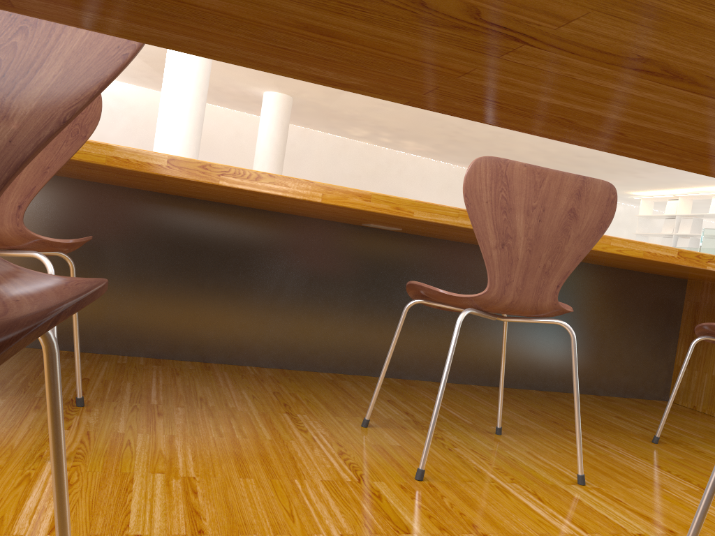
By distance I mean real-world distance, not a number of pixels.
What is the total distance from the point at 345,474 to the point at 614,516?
545mm

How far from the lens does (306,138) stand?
35.1ft

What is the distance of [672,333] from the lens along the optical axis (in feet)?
9.11

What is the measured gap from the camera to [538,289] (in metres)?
1.39

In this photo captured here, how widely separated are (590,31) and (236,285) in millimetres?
1970

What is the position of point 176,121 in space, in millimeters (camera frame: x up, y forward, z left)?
(1378, 5835, 1707)

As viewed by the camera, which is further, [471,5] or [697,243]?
[697,243]

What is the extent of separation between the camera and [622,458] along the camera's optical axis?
5.58 feet

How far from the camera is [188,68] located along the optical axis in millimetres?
5838

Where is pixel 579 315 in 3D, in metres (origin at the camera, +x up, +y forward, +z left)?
(-0.20, 2.62, -0.94)

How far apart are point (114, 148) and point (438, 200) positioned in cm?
1045

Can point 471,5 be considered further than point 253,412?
No

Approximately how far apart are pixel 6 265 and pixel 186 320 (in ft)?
5.51

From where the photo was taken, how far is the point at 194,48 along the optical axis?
392 mm

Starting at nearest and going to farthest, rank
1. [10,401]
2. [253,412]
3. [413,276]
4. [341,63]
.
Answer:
1. [341,63]
2. [10,401]
3. [253,412]
4. [413,276]

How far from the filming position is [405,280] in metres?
2.36

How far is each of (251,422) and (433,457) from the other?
17.7 inches

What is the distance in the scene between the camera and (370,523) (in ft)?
3.43

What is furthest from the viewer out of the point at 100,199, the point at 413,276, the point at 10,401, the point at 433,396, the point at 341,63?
the point at 413,276

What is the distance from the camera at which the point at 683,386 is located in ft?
8.96

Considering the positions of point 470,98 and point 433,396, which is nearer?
point 470,98

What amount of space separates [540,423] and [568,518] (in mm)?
789

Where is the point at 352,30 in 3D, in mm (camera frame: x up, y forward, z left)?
(123, 319, 2)
